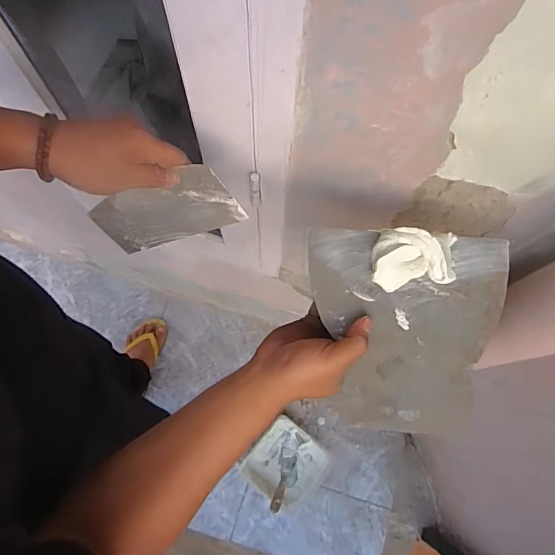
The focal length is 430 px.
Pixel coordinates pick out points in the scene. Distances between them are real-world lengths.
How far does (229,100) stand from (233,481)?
1083mm

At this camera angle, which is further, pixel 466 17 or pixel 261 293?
pixel 261 293

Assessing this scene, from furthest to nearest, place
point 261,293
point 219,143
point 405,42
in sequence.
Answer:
point 261,293
point 219,143
point 405,42

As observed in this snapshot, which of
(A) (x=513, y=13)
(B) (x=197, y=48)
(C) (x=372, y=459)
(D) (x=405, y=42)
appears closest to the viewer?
(A) (x=513, y=13)

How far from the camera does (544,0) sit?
249 mm

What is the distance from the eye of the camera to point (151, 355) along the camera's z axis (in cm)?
128.7

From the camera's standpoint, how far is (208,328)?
133.4cm

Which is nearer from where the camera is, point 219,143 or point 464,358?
point 464,358

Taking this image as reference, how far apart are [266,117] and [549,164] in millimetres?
257

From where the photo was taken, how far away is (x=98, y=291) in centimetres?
134.1

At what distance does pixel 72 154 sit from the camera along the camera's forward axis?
14.47 inches

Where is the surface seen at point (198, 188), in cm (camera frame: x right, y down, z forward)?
(-8.0, -9.0, 43.7)

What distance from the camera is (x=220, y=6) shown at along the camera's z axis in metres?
0.322

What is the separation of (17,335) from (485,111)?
0.537 m

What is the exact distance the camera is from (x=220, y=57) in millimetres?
366

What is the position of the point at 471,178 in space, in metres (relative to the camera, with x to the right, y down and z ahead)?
(0.187, -0.096, 0.416)

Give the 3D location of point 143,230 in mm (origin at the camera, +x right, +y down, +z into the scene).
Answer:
(-157, -55, 507)

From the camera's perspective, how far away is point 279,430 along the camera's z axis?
48.60 inches

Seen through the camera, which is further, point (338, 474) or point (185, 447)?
point (338, 474)

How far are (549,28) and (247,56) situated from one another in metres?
0.215

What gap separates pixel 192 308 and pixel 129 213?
882 millimetres

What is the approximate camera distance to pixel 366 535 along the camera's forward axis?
1178 mm

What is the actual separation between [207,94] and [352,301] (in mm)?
243
